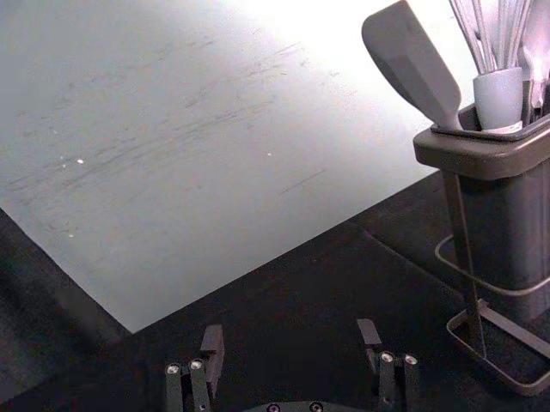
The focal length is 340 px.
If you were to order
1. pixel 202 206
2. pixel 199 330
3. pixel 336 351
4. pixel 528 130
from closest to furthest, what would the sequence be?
pixel 528 130, pixel 336 351, pixel 199 330, pixel 202 206

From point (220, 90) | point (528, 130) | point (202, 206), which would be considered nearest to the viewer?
point (528, 130)

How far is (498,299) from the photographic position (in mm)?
209

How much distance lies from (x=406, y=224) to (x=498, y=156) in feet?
0.83

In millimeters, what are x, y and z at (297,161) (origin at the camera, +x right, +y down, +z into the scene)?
(46, -85, 734)

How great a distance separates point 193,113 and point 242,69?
0.411 feet

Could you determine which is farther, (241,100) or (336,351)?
(241,100)

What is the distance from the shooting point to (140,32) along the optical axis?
0.56m

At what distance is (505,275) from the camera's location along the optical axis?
198mm

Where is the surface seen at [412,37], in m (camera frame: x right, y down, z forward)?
(0.061, -0.073, 0.149)

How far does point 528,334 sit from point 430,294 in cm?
7.9

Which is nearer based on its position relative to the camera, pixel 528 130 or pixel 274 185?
pixel 528 130

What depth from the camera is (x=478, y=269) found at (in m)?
0.22

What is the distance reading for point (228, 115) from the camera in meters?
0.66

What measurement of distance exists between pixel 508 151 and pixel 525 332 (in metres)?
0.16

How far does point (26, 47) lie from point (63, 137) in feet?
0.47

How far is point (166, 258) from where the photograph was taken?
70.9 cm

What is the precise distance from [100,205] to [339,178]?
503mm

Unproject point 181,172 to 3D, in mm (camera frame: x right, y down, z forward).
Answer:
(-185, -55, 662)

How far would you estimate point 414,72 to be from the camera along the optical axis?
0.16m

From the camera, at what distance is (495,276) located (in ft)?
0.67

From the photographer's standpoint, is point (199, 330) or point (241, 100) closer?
point (199, 330)

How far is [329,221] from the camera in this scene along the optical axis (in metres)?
0.81
